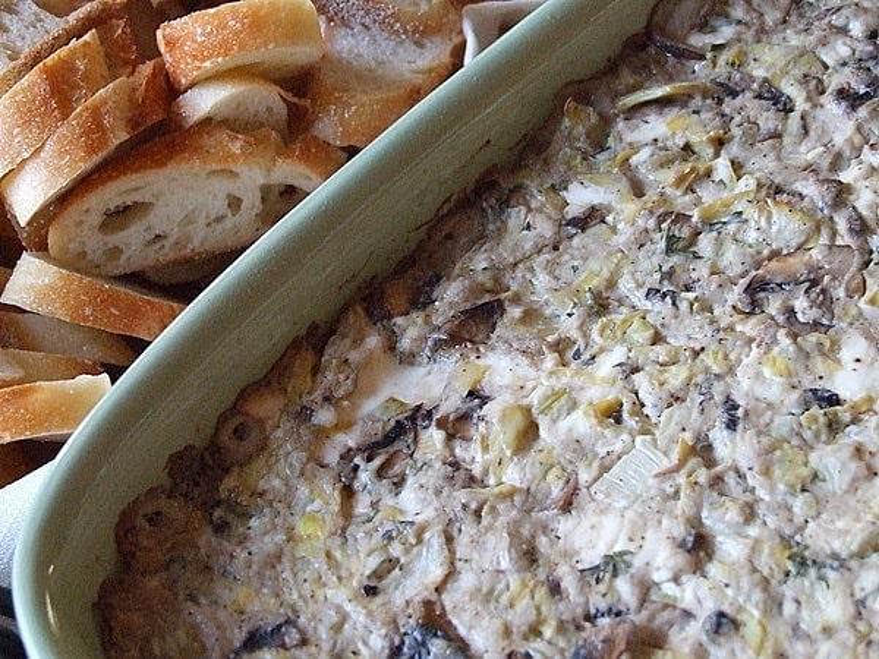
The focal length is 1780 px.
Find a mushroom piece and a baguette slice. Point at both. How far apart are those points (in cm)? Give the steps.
Mushroom piece: at (803, 286), depth ≈ 40.6 cm
Baguette slice: at (186, 198), depth ≈ 47.4 cm
Difference across the image ≈ 15.3 cm
Depth difference = 47.4 − 40.6 = 6.8 cm
Total distance = √(difference across the image² + depth difference²) = √(15.3² + 6.8²) = 16.7 cm
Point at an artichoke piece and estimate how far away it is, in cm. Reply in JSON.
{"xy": [665, 94], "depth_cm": 45.2}
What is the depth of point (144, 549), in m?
0.39
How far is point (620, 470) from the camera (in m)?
0.39
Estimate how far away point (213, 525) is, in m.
0.40
